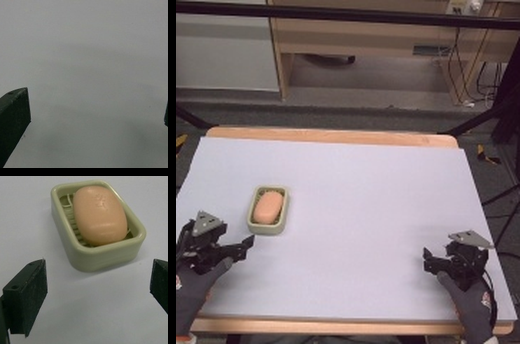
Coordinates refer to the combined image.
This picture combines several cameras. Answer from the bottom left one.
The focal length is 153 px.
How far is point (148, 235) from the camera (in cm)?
20.3
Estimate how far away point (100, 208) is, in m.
0.163
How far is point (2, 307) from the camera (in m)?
0.063
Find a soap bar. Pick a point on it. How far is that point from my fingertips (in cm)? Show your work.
Where the fingertips would meet: at (95, 270), depth ≈ 11.4 cm
Soap bar: at (100, 215), depth ≈ 15.8 cm
Ahead = object depth - fingertip depth = 15.8 - 11.4 = 4.4 cm
Right of the fingertips ≈ 0.9 cm
Down from the fingertips ≈ -5.4 cm
Straight-line distance = √(ahead² + right² + down²) = √(4.4² + 0.9² + (-5.4)²) = 7.0 cm
